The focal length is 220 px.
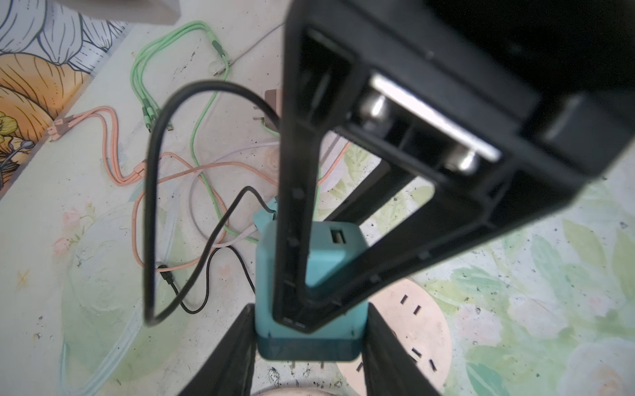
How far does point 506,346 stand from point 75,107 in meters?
0.605

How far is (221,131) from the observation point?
0.941ft

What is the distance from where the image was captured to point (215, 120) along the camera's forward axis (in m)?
0.291

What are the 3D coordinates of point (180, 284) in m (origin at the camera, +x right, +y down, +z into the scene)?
(-0.152, 0.104, 0.264)

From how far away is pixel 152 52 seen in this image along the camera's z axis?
1.072 ft

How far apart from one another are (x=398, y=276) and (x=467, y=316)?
21.1 centimetres

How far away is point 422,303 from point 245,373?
0.555ft

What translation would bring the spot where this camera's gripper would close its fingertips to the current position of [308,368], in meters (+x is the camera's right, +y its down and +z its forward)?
(0.000, 0.117, 0.130)

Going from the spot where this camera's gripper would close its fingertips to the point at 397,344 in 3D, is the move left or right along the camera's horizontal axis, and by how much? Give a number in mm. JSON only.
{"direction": "right", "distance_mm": 29}

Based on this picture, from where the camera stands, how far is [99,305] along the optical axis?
10.96 inches

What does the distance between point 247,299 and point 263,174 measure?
13.3 cm

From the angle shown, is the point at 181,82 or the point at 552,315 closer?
the point at 552,315

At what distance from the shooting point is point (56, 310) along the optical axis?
0.289 meters

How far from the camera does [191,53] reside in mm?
316

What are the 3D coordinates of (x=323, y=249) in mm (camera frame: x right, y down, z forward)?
(5, 19, 79)

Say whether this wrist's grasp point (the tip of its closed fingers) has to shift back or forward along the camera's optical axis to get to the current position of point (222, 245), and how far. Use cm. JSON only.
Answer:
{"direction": "forward", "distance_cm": 16.6}

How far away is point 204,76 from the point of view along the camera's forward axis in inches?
12.04

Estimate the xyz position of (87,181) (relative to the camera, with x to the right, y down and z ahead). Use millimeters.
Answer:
(-313, -11, 313)

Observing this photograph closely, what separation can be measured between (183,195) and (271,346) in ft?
0.833

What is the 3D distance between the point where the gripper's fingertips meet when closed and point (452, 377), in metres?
0.203

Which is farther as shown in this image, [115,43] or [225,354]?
[115,43]

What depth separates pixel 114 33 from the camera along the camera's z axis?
36.6 cm

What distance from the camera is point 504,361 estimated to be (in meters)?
0.198

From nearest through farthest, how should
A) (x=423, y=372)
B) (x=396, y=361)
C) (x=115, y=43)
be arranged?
(x=396, y=361)
(x=423, y=372)
(x=115, y=43)

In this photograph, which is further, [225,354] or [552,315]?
[552,315]

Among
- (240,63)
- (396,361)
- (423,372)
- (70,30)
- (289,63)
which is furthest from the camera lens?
(70,30)

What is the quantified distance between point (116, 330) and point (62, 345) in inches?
3.17
